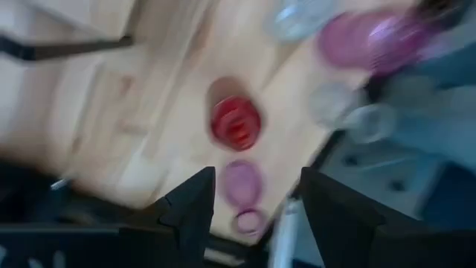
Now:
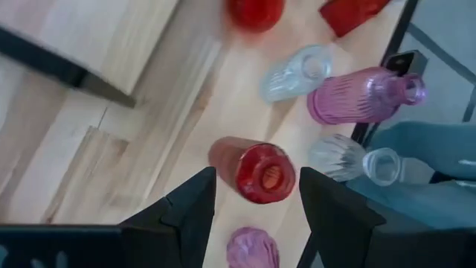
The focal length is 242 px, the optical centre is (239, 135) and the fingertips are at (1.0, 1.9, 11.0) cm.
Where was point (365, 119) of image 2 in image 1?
[371, 68]
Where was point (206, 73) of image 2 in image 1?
[203, 9]
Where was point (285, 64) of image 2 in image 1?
[286, 0]
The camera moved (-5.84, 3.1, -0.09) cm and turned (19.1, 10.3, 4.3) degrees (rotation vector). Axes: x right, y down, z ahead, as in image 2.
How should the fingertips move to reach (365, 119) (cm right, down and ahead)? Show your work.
In image 1: (371, 68)
Lens distortion: small
Without the rotation = (371, 68) rotated by (-19.1, -10.3, -4.3) degrees = (313, 145)
Disparity in x = 313 − 365 = -52 px
Pixels from centre = 313 − 239 = 74 px
Depth = (focal length × move right − pixels from centre × move ahead) ÷ disparity = (242 × (-5.84) − 74 × (-0.09)) ÷ (-52) = (-1413.28 − (-6.66)) ÷ (-52) = -1406.62 ÷ (-52) = 27.1 cm
Right of the camera = (x − centre x) × depth ÷ focal length = (365 − 239) × 27.1 ÷ 242 = 14.1 cm
Down from the camera = (y − centre y) × depth ÷ focal length = (119 − 135) × 27.1 ÷ 242 = -1.8 cm
Offset = (right, down, depth) − fingertips = (14.1, -1.8, 27.1) − (1.0, 1.9, 11.0) = (13.1, -3.7, 16.1) cm
If I closed now, would that point be between the fingertips? no
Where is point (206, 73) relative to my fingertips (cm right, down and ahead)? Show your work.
In image 1: (203, 9)
Lens distortion: small
Without the rotation = (203, 9) rotated by (-19.1, -10.3, -4.3) degrees = (157, 100)
Disparity in x = 157 − 206 = -49 px
Pixels from centre = 157 − 239 = -82 px
Depth = (focal length × move right − pixels from centre × move ahead) ÷ disparity = (242 × (-5.84) − (-82) × (-0.09)) ÷ (-49) = (-1413.28 − 7.38) ÷ (-49) = -1420.66 ÷ (-49) = 29.0 cm
Right of the camera = (x − centre x) × depth ÷ focal length = (206 − 239) × 29.0 ÷ 242 = -4.0 cm
Down from the camera = (y − centre y) × depth ÷ focal length = (73 − 135) × 29.0 ÷ 242 = -7.4 cm
Offset = (right, down, depth) − fingertips = (-4.0, -7.4, 29.0) − (1.0, 1.9, 11.0) = (-5.0, -9.3, 18.0) cm
If I closed now, would that point be between the fingertips? no
